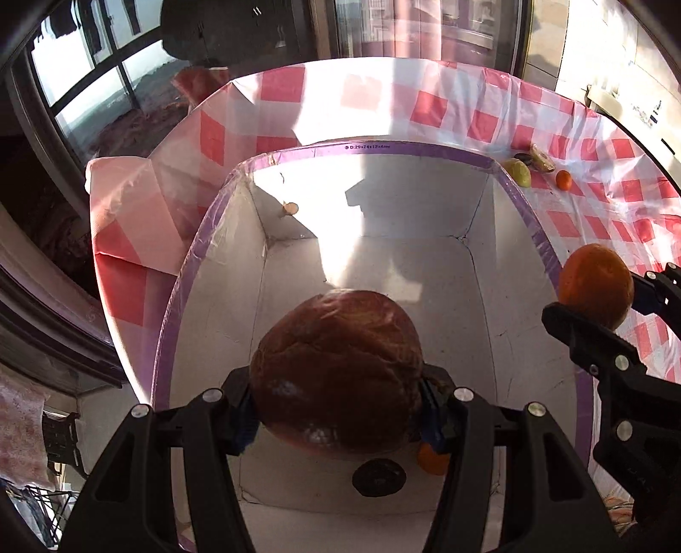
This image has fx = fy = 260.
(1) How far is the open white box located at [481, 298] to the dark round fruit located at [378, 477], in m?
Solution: 0.204
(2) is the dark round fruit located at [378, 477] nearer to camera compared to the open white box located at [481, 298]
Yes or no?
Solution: yes
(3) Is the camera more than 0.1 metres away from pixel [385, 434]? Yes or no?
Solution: no
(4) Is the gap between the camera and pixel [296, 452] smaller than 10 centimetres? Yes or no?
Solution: no
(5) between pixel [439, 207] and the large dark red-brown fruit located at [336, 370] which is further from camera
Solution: pixel [439, 207]
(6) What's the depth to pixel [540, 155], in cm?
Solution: 35.1
